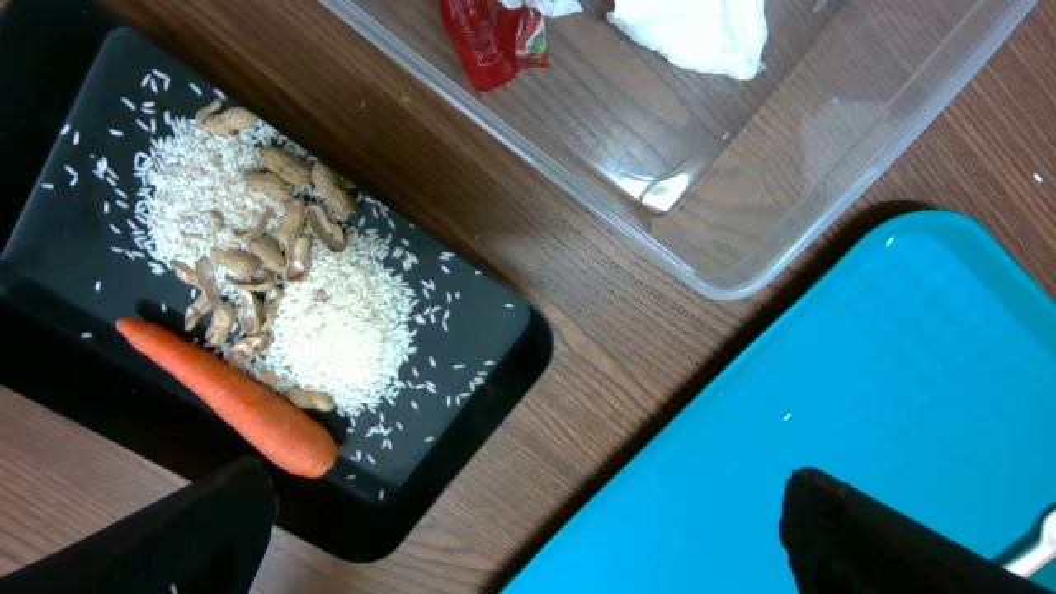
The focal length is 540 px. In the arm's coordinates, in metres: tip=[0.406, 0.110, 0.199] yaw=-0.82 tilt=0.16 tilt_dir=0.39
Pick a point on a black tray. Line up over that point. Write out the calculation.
Black tray: at (78, 60)
Spot straight below the gripper: (506, 246)
Offset right in the image: about -0.199 m
Offset up in the image: about 0.090 m
Image right, in the arm's axes = (cos(yaw), sin(yaw)) = (cos(-0.82), sin(-0.82)) = (0.682, -0.731)
Image up, in the arm's axes = (-sin(yaw), cos(yaw)) = (0.731, 0.682)
Move = offset right * image right + offset up * image up = -0.199 * (0.682, -0.731) + 0.090 * (0.731, 0.682) = (-0.070, 0.207) m
Goal = tip + move = (0.406, 0.110) + (-0.070, 0.207) = (0.336, 0.317) m
Distance to move = sqrt((-0.070)^2 + 0.207^2) = 0.219 m
Lined up before moving (within 0.02 m)? 0.219 >= 0.02, so no
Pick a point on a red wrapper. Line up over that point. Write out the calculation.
Red wrapper: at (497, 33)
Spot straight below the gripper: (506, 246)
Offset right in the image: about -0.004 m
Offset up in the image: about 0.100 m
Image right, in the arm's axes = (cos(yaw), sin(yaw)) = (cos(-0.82), sin(-0.82)) = (0.682, -0.731)
Image up, in the arm's axes = (-sin(yaw), cos(yaw)) = (0.731, 0.682)
Move = offset right * image right + offset up * image up = -0.004 * (0.682, -0.731) + 0.100 * (0.731, 0.682) = (0.070, 0.071) m
Goal = tip + move = (0.406, 0.110) + (0.070, 0.071) = (0.476, 0.181) m
Distance to move = sqrt(0.070^2 + 0.071^2) = 0.100 m
Lined up before moving (within 0.02 m)? 0.100 >= 0.02, so no
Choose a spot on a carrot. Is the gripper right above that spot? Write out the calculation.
Carrot: at (269, 421)
Spot straight below the gripper: (506, 246)
Offset right in the image: about -0.131 m
Offset up in the image: about -0.093 m
Image right, in the arm's axes = (cos(yaw), sin(yaw)) = (cos(-0.82), sin(-0.82)) = (0.682, -0.731)
Image up, in the arm's axes = (-sin(yaw), cos(yaw)) = (0.731, 0.682)
Move = offset right * image right + offset up * image up = -0.131 * (0.682, -0.731) + (-0.093) * (0.731, 0.682) = (-0.157, 0.032) m
Goal = tip + move = (0.406, 0.110) + (-0.157, 0.032) = (0.249, 0.142) m
Distance to move = sqrt((-0.157)^2 + 0.032^2) = 0.160 m
Lined up (within 0.02 m)? 0.160 >= 0.02, so no
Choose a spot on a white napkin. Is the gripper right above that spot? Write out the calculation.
White napkin: at (705, 33)
Spot straight below the gripper: (506, 246)
Offset right in the image: about 0.092 m
Offset up in the image: about 0.104 m
Image right, in the arm's axes = (cos(yaw), sin(yaw)) = (cos(-0.82), sin(-0.82)) = (0.682, -0.731)
Image up, in the arm's axes = (-sin(yaw), cos(yaw)) = (0.731, 0.682)
Move = offset right * image right + offset up * image up = 0.092 * (0.682, -0.731) + 0.104 * (0.731, 0.682) = (0.139, 0.004) m
Goal = tip + move = (0.406, 0.110) + (0.139, 0.004) = (0.545, 0.114) m
Distance to move = sqrt(0.139^2 + 0.004^2) = 0.139 m
Lined up (within 0.02 m)? 0.139 >= 0.02, so no
